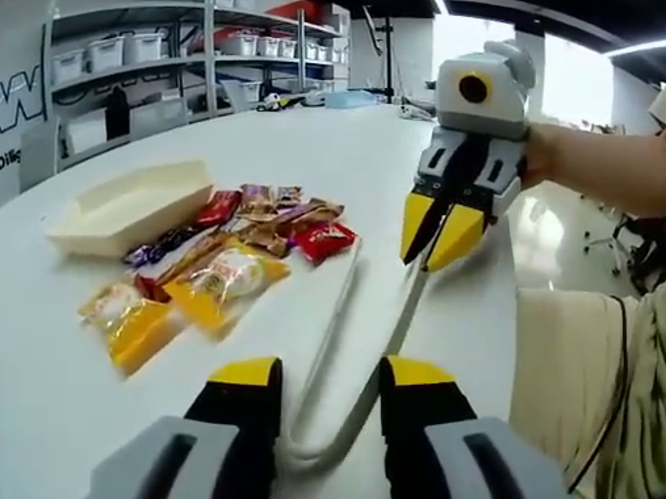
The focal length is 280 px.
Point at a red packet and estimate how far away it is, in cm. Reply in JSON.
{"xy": [327, 239], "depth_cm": 19.7}
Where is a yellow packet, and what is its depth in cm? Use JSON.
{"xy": [138, 325], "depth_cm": 12.2}
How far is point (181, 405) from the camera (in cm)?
9.7
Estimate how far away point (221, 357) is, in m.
0.12
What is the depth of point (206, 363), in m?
0.12
